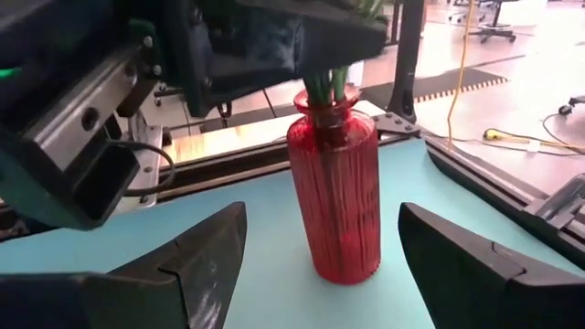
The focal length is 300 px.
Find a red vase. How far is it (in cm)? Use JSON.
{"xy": [332, 137], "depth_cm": 15.8}
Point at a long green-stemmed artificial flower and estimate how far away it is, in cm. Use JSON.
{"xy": [327, 81], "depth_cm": 14.6}
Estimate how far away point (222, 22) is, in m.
0.109
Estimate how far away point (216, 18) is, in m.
0.107
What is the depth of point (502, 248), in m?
0.070
